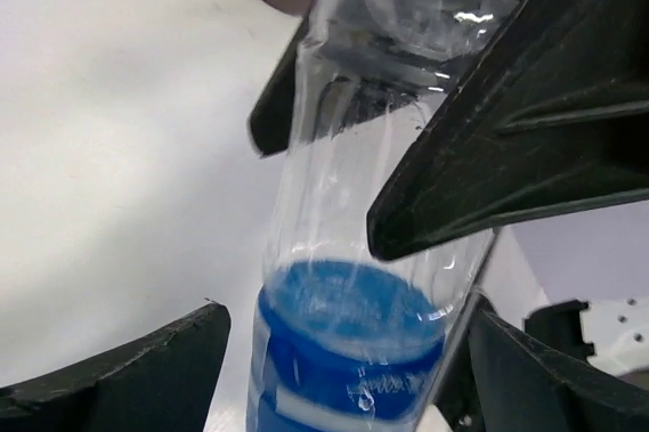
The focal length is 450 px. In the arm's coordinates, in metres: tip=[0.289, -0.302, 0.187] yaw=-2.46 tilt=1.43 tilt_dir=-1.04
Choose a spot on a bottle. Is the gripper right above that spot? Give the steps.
Bottle: pixel (360, 71)
Going straight down, the gripper lands at: (135, 389)
Offset right in the picture ≈ -0.030 m (as if seen from straight overhead; perspective puts the point's pixel right of the landing spot)
Offset up in the picture ≈ 0.065 m
Picture right, in the arm's axes = (cos(yaw), sin(yaw)) = (cos(-2.46), sin(-2.46)) = (-0.777, -0.630)
Picture up, in the arm's axes = (-sin(yaw), cos(yaw)) = (0.630, -0.777)
Move = offset right × picture right + offset up × picture up = -0.030 × (-0.777, -0.630) + 0.065 × (0.630, -0.777) = (0.064, -0.032) m
Target = tip + move = (0.289, -0.302) + (0.064, -0.032) = (0.353, -0.334) m
Length of the move = √(0.064² + (-0.032)²) = 0.072 m
Lined up (within 0.02 m)? 0.072 ≥ 0.02, so no
